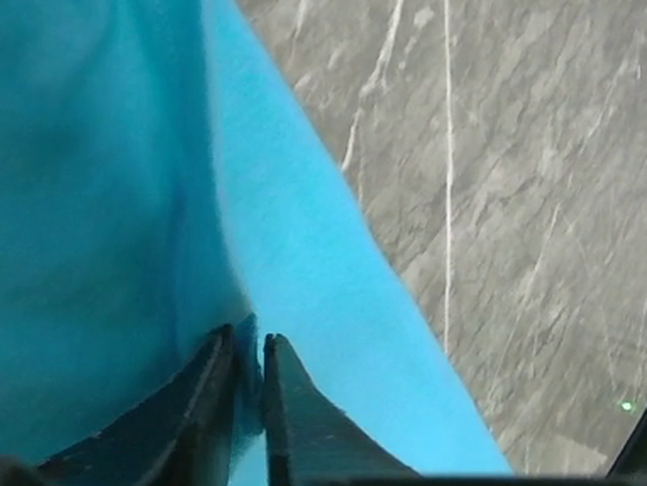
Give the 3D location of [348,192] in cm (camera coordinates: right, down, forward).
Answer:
(0.7, -1.4, 18.6)

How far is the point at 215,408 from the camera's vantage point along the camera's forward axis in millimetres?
112

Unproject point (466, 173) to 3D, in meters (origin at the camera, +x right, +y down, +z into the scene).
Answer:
(0.051, -0.025, 0.242)

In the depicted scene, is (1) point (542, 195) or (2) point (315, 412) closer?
(2) point (315, 412)

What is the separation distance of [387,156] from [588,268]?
0.19 m

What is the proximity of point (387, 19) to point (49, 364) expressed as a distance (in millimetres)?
129

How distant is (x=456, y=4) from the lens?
0.699 ft

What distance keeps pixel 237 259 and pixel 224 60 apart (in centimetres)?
4.7

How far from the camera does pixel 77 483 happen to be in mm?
66

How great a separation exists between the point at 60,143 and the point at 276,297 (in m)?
0.07

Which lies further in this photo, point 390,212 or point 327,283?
point 390,212

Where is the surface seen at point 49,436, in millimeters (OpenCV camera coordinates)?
(-59, 42, 137)

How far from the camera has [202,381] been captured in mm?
108

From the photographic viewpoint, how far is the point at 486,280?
0.27 m

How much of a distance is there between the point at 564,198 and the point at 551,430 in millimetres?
142

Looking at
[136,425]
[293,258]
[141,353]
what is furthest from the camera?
[293,258]

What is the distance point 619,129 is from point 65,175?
28.3cm

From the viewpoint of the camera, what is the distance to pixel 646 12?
31.8 cm

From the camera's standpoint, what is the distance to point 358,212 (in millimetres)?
192

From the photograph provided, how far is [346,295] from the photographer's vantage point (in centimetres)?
19.8

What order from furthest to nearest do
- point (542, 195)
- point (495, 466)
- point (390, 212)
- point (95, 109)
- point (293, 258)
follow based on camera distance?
point (495, 466) > point (542, 195) > point (390, 212) > point (293, 258) > point (95, 109)

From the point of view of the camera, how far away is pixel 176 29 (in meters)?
0.14
